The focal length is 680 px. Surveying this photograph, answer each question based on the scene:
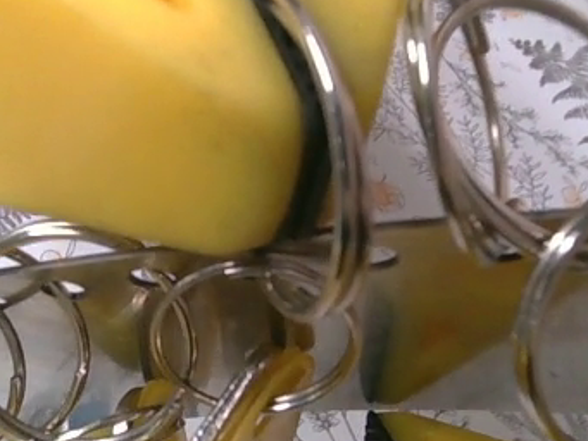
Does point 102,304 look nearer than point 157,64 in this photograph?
No

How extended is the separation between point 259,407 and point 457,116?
30.2 centimetres

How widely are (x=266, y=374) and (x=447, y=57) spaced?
0.33 m

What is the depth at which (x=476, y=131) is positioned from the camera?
358 mm

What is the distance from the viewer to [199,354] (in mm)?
93

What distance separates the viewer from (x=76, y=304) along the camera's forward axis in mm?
95

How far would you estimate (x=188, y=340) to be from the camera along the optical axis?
9.2 centimetres

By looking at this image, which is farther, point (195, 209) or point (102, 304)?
point (102, 304)

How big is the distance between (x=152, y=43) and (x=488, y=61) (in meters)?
0.38

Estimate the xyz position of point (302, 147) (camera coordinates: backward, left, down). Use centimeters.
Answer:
(-4.3, -0.1, -0.5)

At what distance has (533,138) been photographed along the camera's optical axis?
1.191 ft

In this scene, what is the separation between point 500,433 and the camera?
0.26 meters

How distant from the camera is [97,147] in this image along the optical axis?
4.6 centimetres

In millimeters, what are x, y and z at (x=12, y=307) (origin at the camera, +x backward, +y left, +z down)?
(-98, 42, 13)

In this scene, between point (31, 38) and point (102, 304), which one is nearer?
point (31, 38)

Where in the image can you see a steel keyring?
[347,161]

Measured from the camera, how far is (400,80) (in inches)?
14.50
